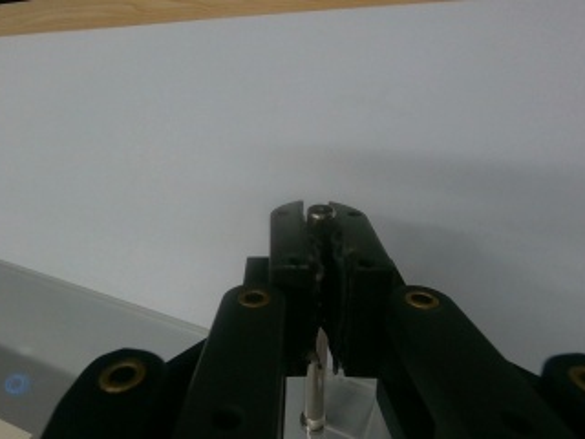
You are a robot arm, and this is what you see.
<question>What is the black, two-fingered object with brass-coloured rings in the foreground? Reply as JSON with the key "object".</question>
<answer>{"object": "gripper"}</answer>
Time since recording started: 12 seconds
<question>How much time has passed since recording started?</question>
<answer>12 seconds</answer>
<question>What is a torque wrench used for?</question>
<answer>It is used to tighten a bolt or nut to a specific torque.</answer>
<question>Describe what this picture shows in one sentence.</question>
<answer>A black two-fingered gripper with brass-coloured rings points toward a plain pale surface, with a small metal piece between its fingertips and a clear item below.</answer>
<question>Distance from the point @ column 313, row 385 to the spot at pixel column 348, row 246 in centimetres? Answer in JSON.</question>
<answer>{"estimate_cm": 3.7}</answer>
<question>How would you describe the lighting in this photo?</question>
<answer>Dim, with soft shadows</answer>
